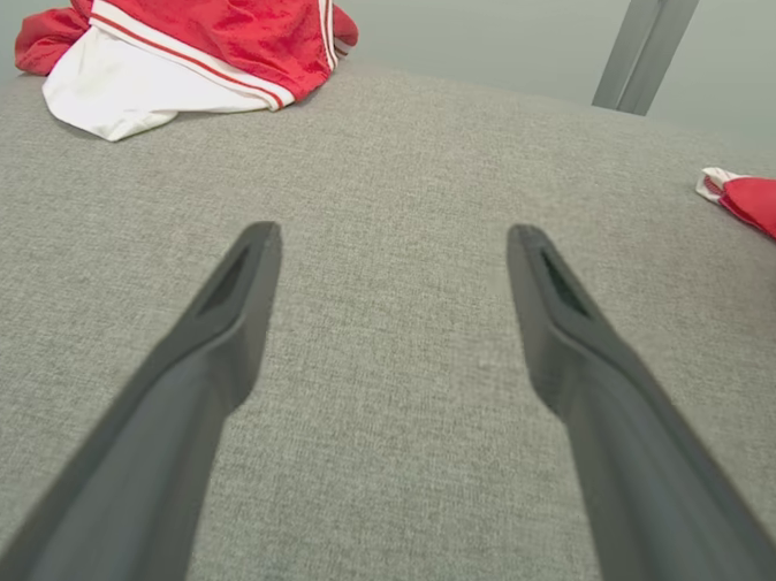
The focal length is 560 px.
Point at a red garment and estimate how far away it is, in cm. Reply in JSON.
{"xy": [245, 9], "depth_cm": 39.2}
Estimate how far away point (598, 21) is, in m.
0.69
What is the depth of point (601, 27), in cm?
69.5
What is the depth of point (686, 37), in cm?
68.5
